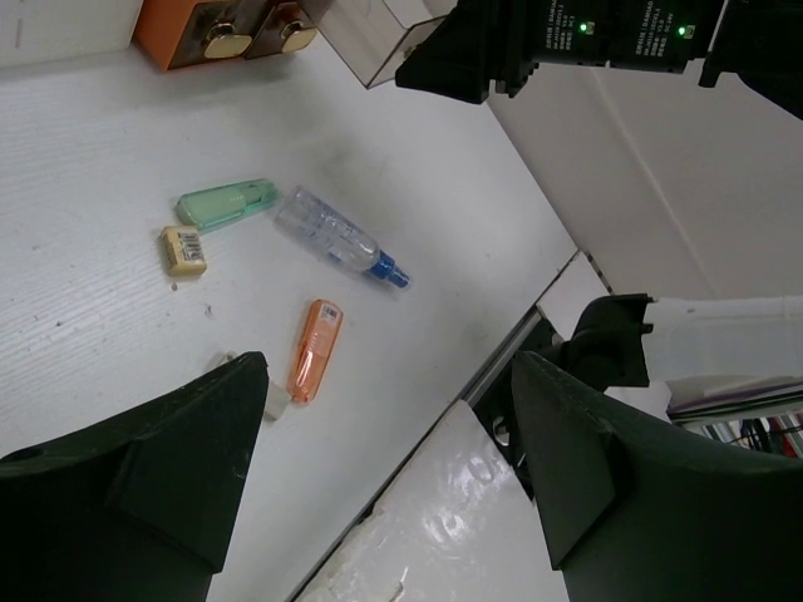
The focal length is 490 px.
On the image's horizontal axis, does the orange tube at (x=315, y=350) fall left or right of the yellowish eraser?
Right

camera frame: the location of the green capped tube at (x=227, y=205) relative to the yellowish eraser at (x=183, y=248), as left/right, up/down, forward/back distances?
1.7 centimeters to the right, 3.7 centimeters up and 3.6 centimeters forward

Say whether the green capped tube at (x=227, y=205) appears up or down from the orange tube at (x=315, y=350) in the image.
Up

